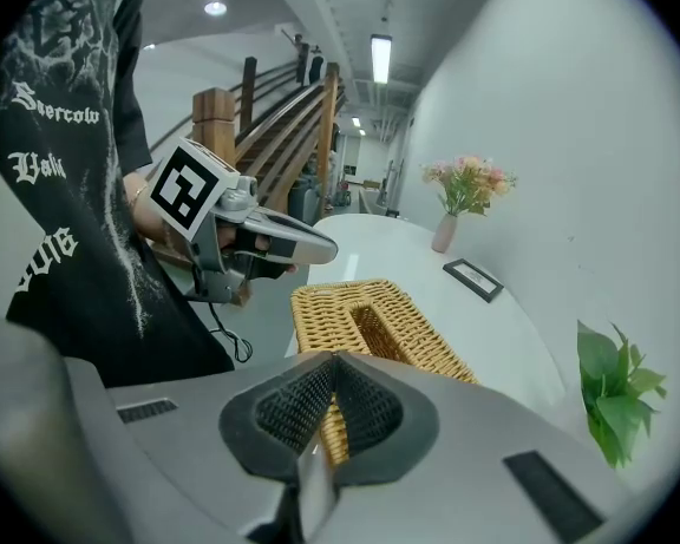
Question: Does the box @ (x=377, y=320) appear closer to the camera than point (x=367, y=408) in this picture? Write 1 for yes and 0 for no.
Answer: 0

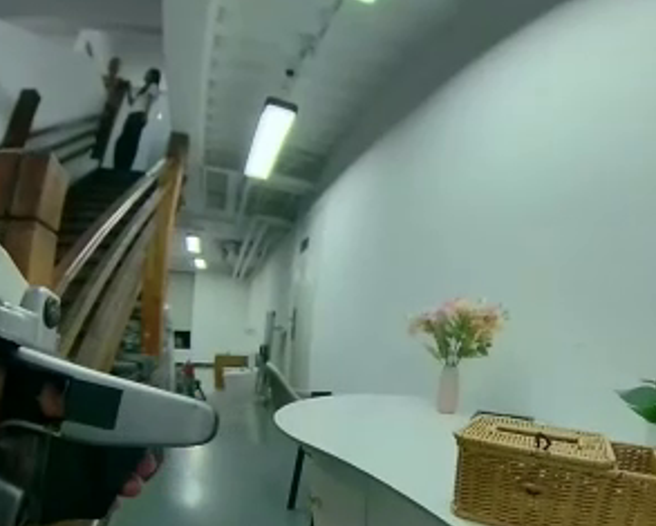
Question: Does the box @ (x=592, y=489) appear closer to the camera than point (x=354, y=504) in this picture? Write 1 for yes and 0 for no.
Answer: 1

